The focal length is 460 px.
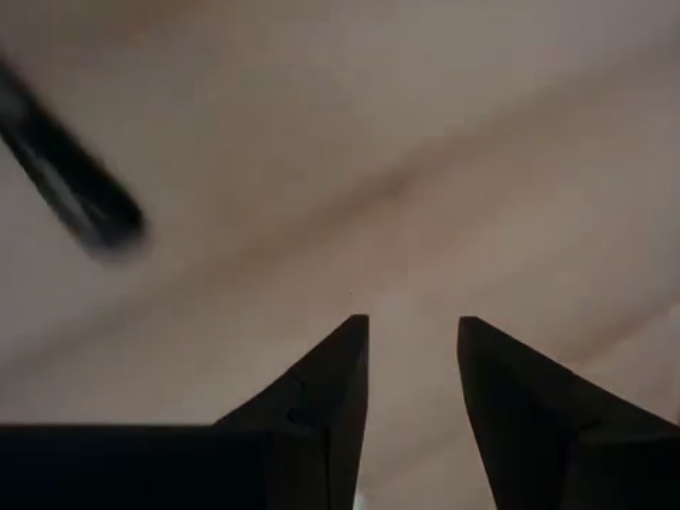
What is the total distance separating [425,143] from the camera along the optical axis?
163 millimetres

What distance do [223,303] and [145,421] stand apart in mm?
54

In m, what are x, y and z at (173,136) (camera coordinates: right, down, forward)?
(-0.049, -0.035, 0.141)

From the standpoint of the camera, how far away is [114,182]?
14.1 cm

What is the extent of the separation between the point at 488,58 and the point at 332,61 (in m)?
0.057

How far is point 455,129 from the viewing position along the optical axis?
0.539ft

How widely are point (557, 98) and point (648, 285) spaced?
11.8 cm

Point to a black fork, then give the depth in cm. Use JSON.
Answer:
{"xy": [44, 142], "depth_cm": 13.3}

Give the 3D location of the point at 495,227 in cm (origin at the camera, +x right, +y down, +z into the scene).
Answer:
(6.4, -1.1, 18.4)

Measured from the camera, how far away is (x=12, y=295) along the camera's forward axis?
14.5 cm

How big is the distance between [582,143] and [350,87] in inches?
4.02

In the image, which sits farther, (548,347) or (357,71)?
(548,347)

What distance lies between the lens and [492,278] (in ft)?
0.633

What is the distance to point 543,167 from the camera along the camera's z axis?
7.09 inches

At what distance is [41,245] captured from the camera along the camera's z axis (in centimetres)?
14.2

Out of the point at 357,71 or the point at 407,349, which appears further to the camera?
the point at 407,349

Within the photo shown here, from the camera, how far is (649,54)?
0.574 ft

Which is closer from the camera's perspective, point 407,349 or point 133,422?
point 133,422
